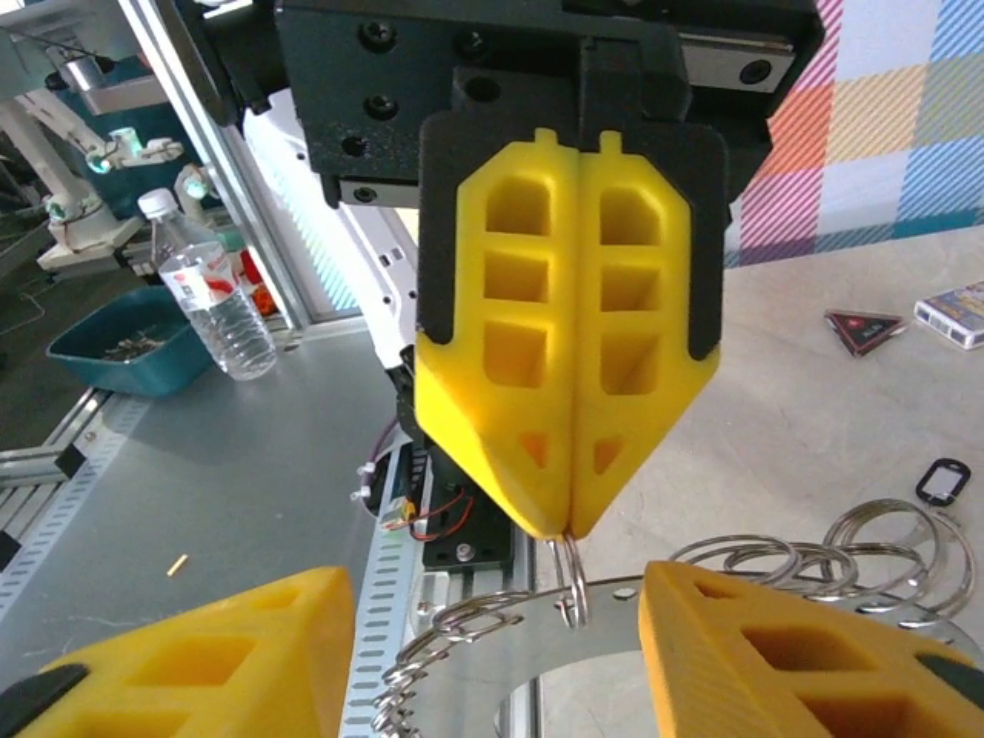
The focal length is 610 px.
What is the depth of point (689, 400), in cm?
10.0
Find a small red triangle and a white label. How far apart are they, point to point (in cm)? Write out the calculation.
Small red triangle: at (863, 331), depth: about 54.5 cm
White label: at (203, 285), depth: about 63.9 cm
Difference in the image plane: about 64.5 cm
Depth difference = 63.9 - 54.5 = 9.4 cm
Total distance = sqrt(difference in the image plane^2 + depth difference^2) = sqrt(64.5^2 + 9.4^2) = 65.2 cm
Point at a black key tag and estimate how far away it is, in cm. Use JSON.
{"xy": [947, 475], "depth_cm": 42.2}
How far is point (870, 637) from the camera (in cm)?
6.6
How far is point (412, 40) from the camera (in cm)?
10.7
